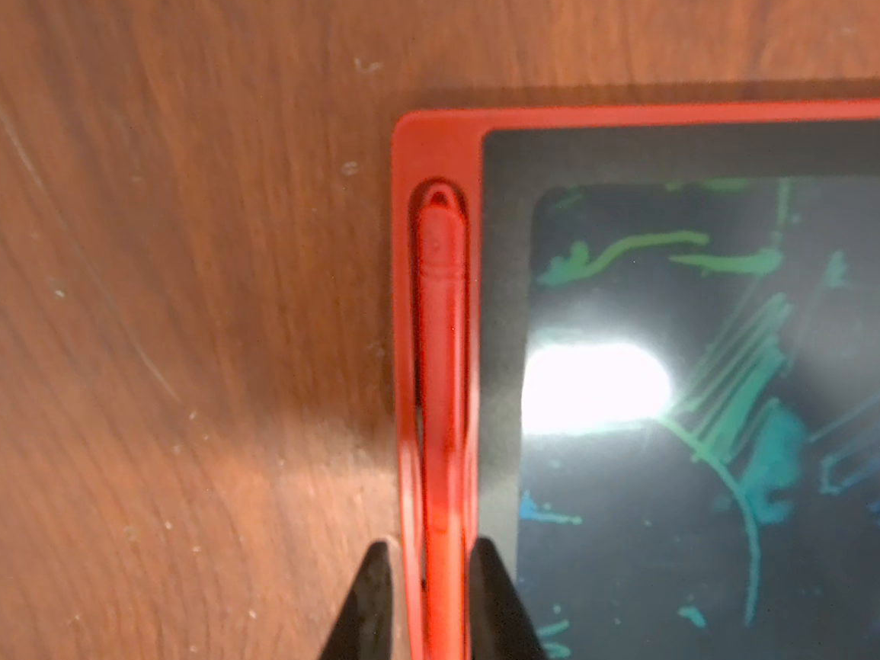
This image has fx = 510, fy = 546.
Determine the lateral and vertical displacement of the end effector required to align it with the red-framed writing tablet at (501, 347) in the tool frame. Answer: 0.013 m right, 0.030 m up.
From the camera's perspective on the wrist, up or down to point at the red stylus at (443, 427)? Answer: Up.
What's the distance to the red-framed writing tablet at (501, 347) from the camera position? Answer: 0.099 m.
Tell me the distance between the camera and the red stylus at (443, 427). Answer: 0.097 m.
